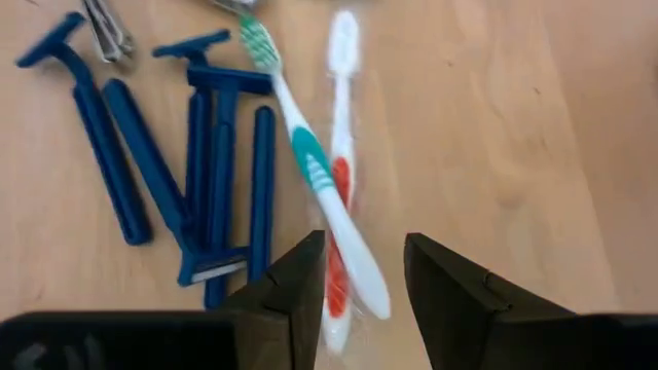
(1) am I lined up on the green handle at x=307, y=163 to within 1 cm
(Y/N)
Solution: N.
